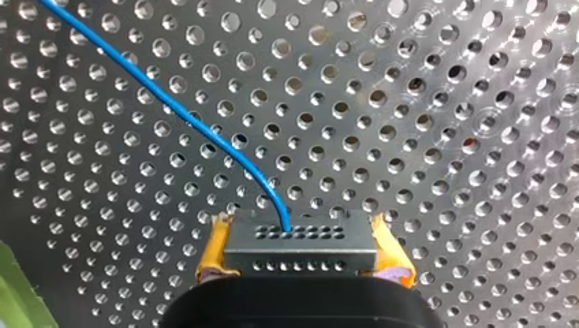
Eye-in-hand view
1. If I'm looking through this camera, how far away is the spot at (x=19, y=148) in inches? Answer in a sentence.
Measured from the camera, the spot at (x=19, y=148) is 9.9 inches away.
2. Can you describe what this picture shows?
A view over a shiny metal surface full of round holes, with a blue cable running from the upper left to a grey metal piece between two orange-yellow pads, a black rounded part at the bottom, and something green in the lower left corner.
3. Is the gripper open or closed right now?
It's hard to tell, because a grey metal piece with holes sits between the two orange-yellow pads at the bottom.
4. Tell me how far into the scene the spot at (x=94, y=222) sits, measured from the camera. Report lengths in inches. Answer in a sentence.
The image puts the spot at (x=94, y=222) at a depth of 10.5 inches.
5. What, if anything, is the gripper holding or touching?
It appears to have a grey metal piece with rows of holes between its orange-yellow pads, with a blue cable meeting it.
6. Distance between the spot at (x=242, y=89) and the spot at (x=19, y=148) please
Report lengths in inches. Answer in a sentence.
A string stretched from the spot at (x=242, y=89) to the spot at (x=19, y=148) would measure 5.7 inches.
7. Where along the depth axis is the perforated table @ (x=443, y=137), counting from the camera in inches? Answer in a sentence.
Relative to the camera, the perforated table @ (x=443, y=137) sits at a depth of 8.8 inches.
